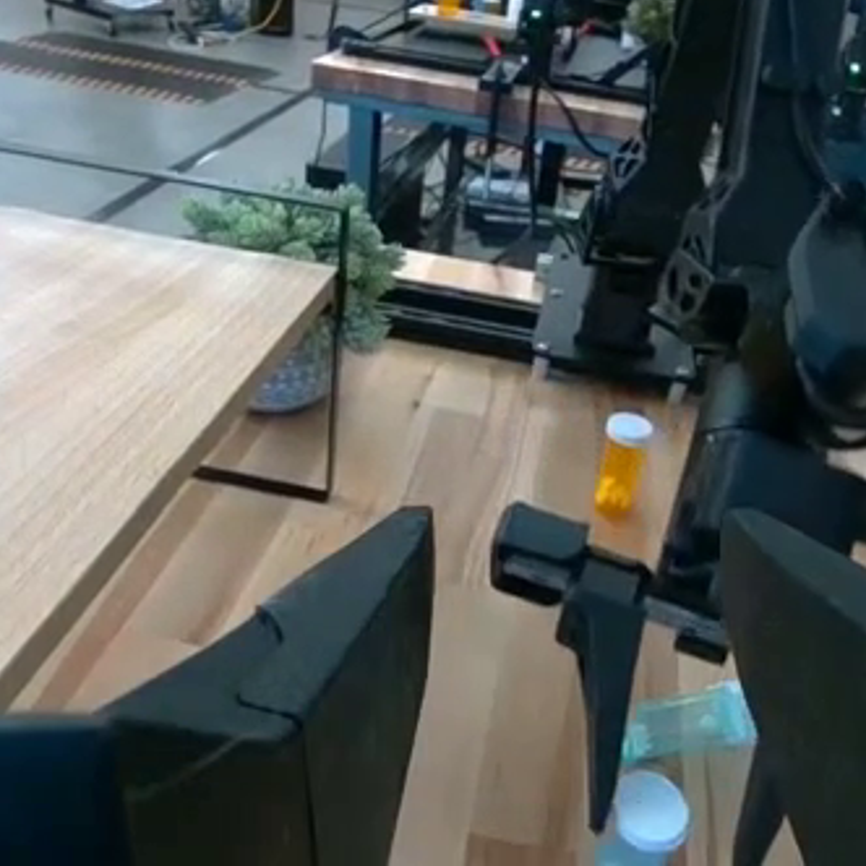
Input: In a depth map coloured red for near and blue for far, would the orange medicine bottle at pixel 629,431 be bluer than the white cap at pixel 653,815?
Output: Yes.
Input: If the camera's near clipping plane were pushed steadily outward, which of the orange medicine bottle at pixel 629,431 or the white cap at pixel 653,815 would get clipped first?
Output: The white cap.
